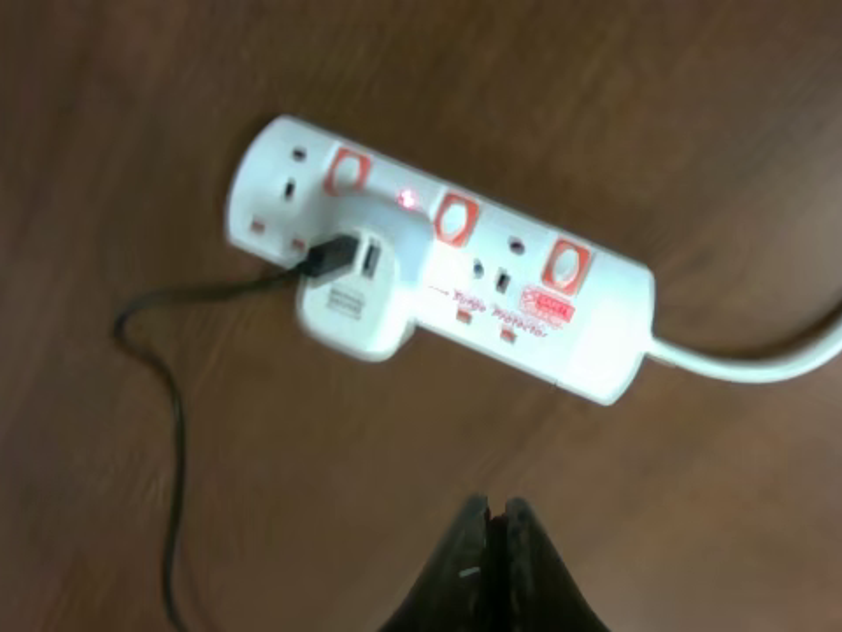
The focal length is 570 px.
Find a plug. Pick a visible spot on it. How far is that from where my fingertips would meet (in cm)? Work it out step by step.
Where the fingertips would meet: at (501, 524), depth ≈ 9.5 cm
Plug: at (356, 309), depth ≈ 23.5 cm
Forward = object depth - fingertip depth = 23.5 - 9.5 = 14.0 cm
Right of the fingertips ≈ -6.0 cm
Down from the fingertips ≈ -3.7 cm
Straight-line distance = √(forward² + right² + down²) = √(14.0² + (-6.0)² + (-3.7)²) = 15.7 cm
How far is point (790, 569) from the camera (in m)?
0.298
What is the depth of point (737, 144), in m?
0.249
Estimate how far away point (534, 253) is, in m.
0.251
